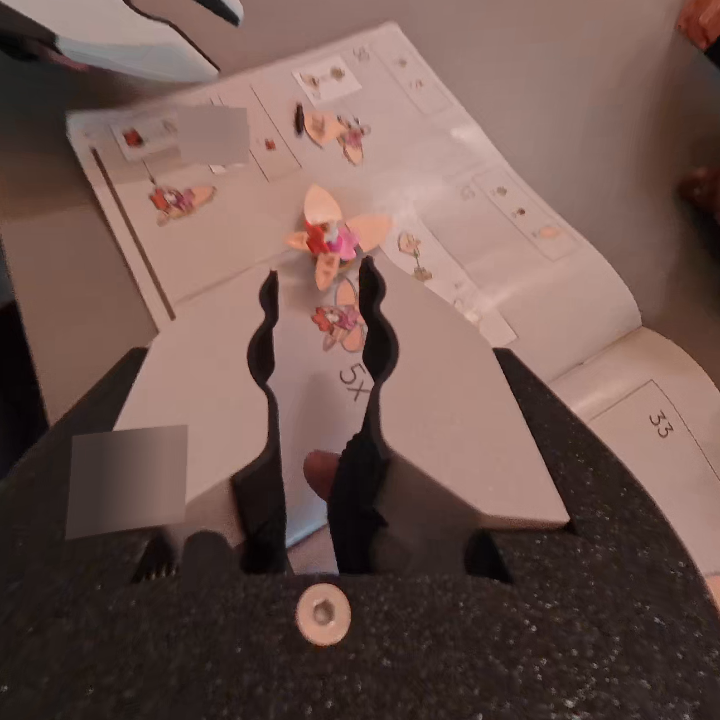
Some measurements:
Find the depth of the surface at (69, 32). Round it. About 13 cm.
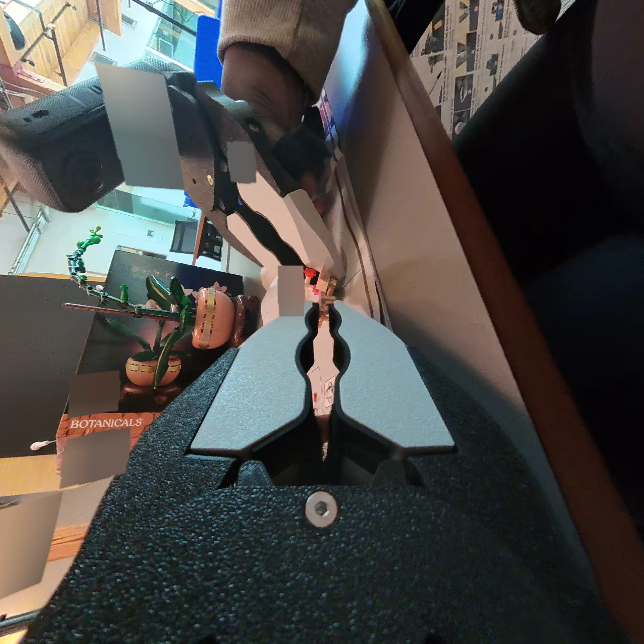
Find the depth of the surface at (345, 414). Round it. About 7 cm.
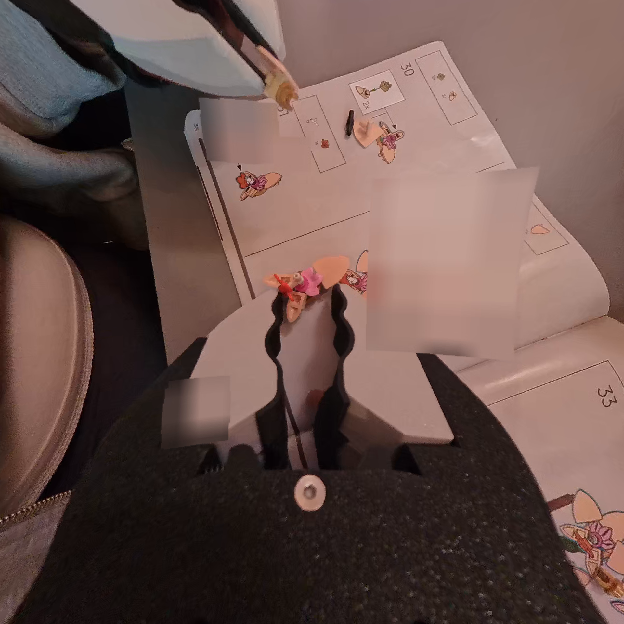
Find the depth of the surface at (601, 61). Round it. About 16 cm.
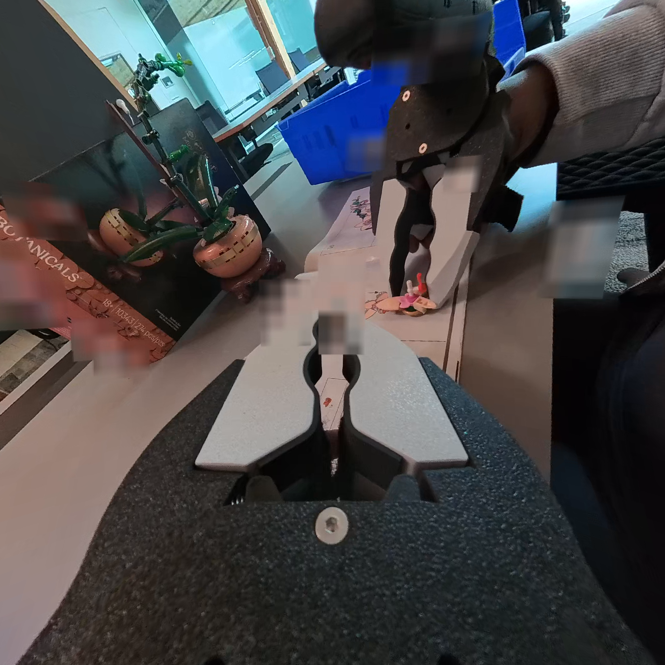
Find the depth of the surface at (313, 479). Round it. About 16 cm.
